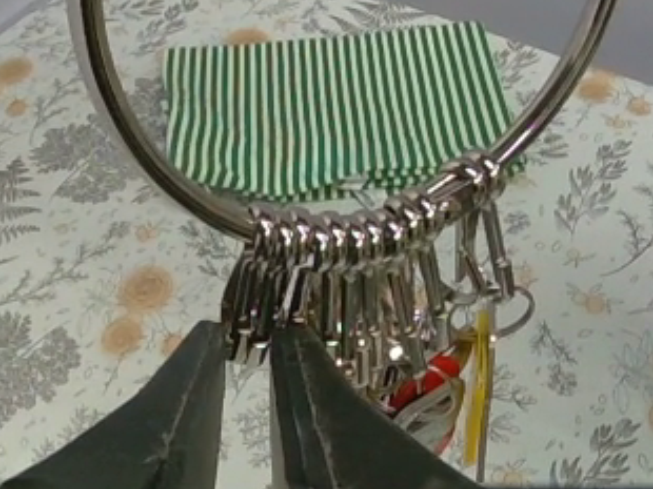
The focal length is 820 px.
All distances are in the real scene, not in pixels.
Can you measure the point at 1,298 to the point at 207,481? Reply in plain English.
My estimate is 0.516 m.

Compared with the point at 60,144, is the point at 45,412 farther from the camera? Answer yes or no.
No

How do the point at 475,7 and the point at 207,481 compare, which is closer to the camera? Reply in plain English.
Going with the point at 207,481.

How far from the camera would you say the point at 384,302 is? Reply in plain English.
That's 0.145 m.

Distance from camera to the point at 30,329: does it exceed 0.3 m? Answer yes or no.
Yes

